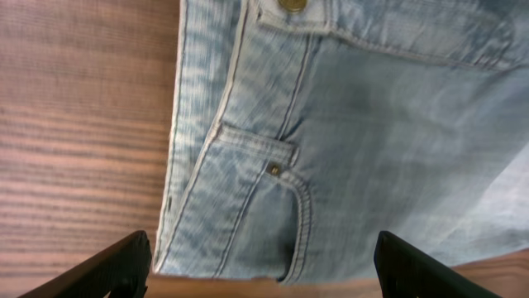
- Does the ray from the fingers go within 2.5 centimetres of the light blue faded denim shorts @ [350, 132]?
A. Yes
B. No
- B.
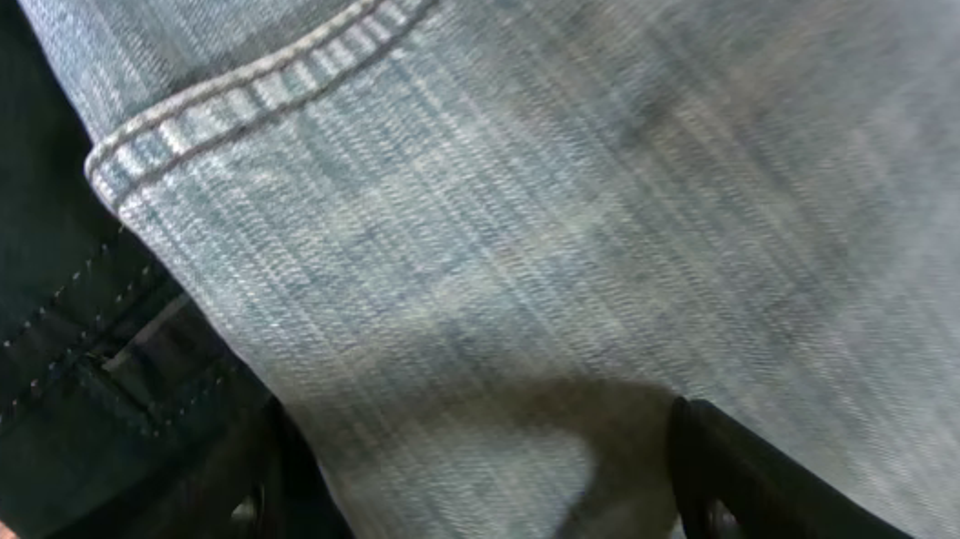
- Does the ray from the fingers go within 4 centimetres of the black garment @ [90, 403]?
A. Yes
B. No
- B.
